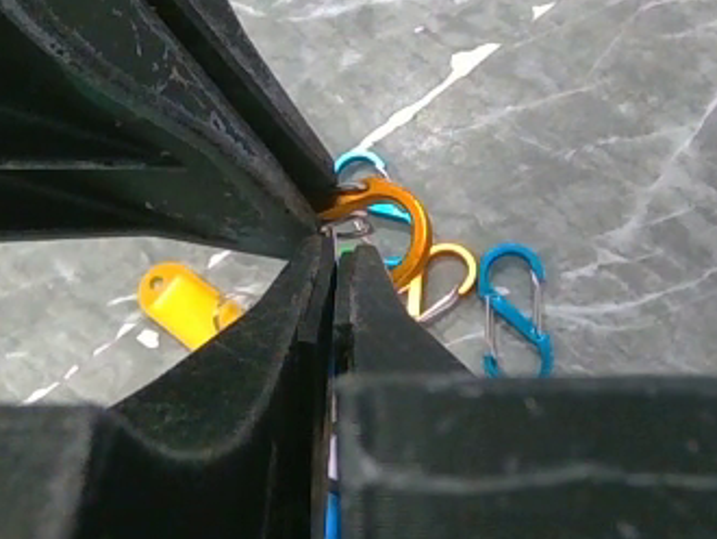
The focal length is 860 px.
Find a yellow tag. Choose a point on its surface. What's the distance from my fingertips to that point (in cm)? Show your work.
Where the fingertips would meet: at (356, 251), depth ≈ 14.9 cm
Yellow tag: at (177, 296), depth ≈ 31.7 cm
Forward = object depth - fingertip depth = 31.7 - 14.9 = 16.8 cm
Right of the fingertips ≈ -7.0 cm
Down from the fingertips ≈ 3.6 cm
Distance = √(forward² + right² + down²) = √(16.8² + (-7.0)² + 3.6²) = 18.6 cm
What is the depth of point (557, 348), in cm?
28.5
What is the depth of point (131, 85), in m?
0.111
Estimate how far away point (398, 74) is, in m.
0.348
